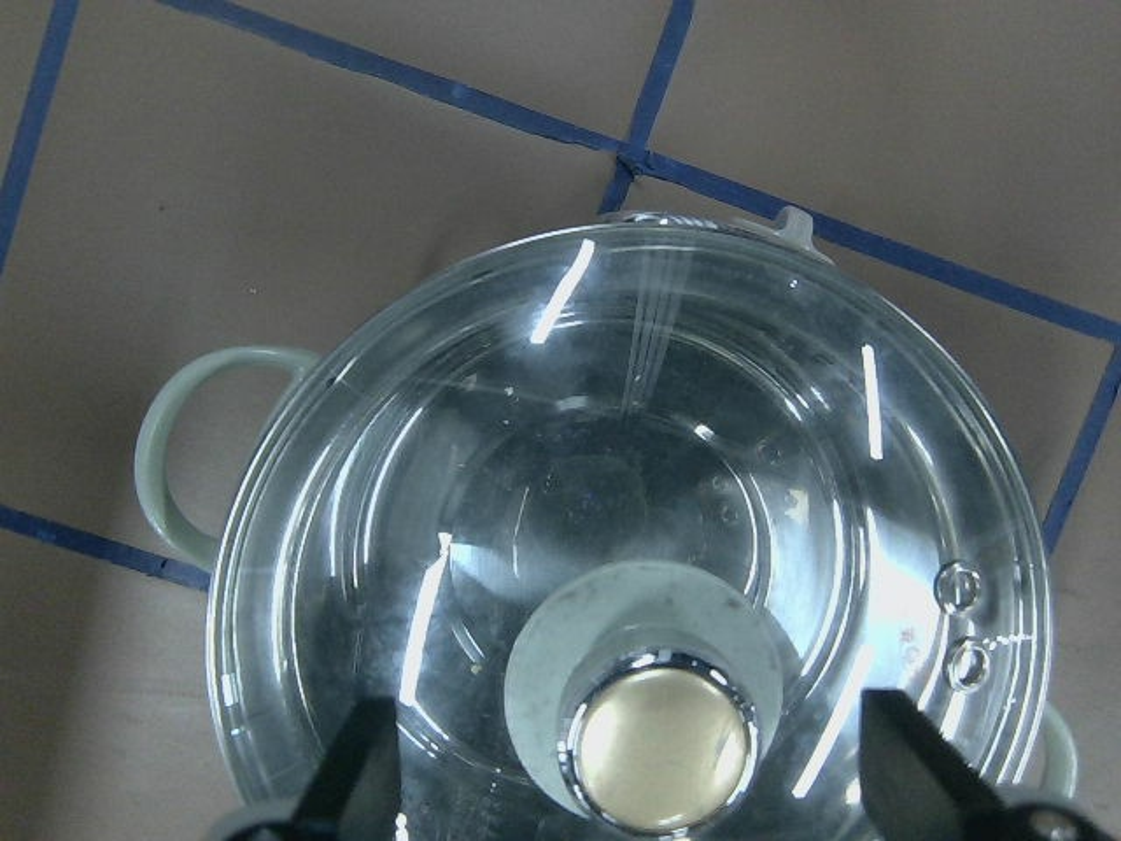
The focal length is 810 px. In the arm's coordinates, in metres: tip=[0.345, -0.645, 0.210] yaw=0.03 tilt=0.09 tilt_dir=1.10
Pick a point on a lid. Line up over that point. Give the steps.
Lid: at (598, 454)
Where the gripper would land: (616, 687)
Offset right in the image ≈ 0.005 m, ignoring height (the point only appears left of the landing spot because of the viewpoint)
Offset up in the image ≈ 0.041 m
Image right, in the arm's axes = (cos(yaw), sin(yaw)) = (cos(0.03), sin(0.03)) = (1.000, 0.030)
Image up, in the arm's axes = (-sin(yaw), cos(yaw)) = (-0.030, 1.000)
Move = offset right * image right + offset up * image up = 0.005 * (1.000, 0.030) + 0.041 * (-0.030, 1.000) = (0.004, 0.041) m
New position = tip + move = (0.345, -0.645) + (0.004, 0.041) = (0.349, -0.604) m
Distance to move = sqrt(0.004^2 + 0.041^2) = 0.041 m
Already lined up (within 0.02 m)? 0.041 >= 0.02, so no
